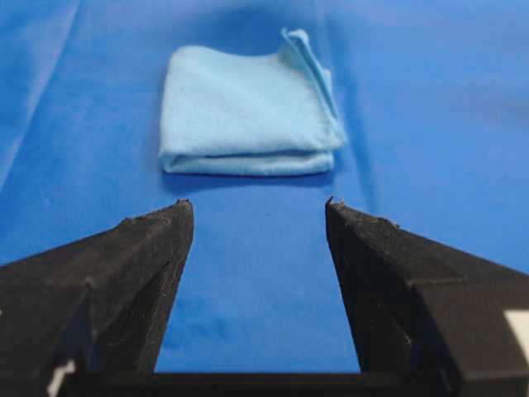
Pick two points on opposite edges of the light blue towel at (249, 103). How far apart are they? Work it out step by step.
Real size: about 14.8 cm
Opposite edges: (162, 103), (333, 103)
Size in the image = 333 - 162 = 171 px
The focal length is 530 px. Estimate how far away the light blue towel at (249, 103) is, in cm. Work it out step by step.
Depth = focal length * real size / size in the image = 530 * 14.8 / 171 = 45.9 cm
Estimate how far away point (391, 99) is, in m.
0.470
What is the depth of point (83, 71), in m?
0.514
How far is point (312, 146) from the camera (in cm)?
41.1
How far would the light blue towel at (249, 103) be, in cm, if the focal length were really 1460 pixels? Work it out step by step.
Depth = focal length * real size / size in the image = 1460 * 14.8 / 171 = 126.4 cm
